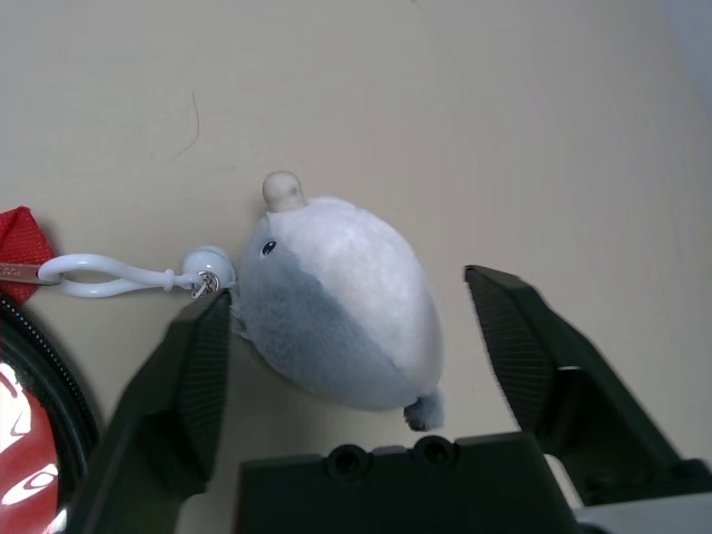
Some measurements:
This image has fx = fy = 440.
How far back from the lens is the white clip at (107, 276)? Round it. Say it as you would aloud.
sixteen centimetres
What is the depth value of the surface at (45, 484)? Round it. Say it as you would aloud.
thirteen centimetres
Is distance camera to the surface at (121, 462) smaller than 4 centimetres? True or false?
false
